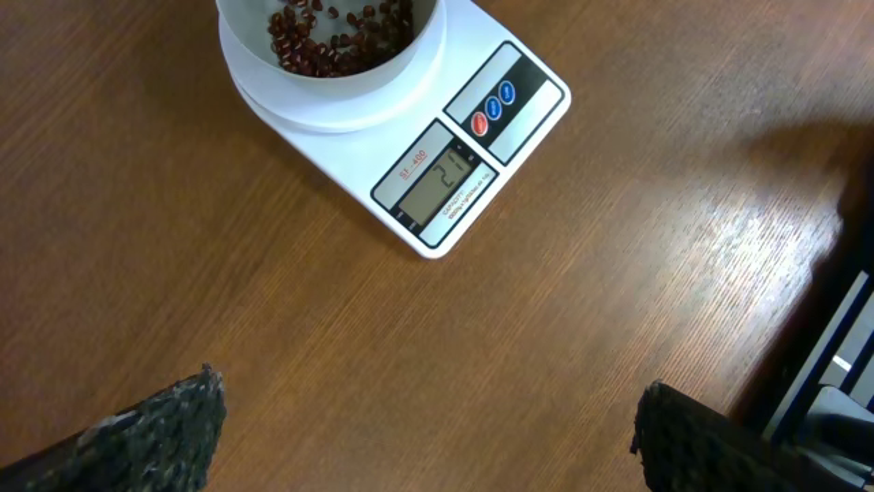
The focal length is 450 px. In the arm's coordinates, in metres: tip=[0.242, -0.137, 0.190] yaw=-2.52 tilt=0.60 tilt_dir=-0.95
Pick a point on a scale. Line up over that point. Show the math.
Scale: pixel (419, 144)
Spot straight below the gripper: (433, 341)
Gap right in the image ≈ -0.010 m
Gap up in the image ≈ 0.127 m
Image right, in the arm's axes = (cos(yaw), sin(yaw)) = (cos(-2.52), sin(-2.52)) = (-0.813, -0.582)
Image up, in the arm's axes = (-sin(yaw), cos(yaw)) = (0.582, -0.813)
Move = gap right · image right + gap up · image up = -0.010 · (-0.813, -0.582) + 0.127 · (0.582, -0.813) = (0.082, -0.097) m
Target = tip + move = (0.242, -0.137) + (0.082, -0.097) = (0.324, -0.234) m
Length of the move = √(0.082² + (-0.097)²) = 0.127 m
Lined up before moving (within 0.02 m)? 0.127 ≥ 0.02, so no
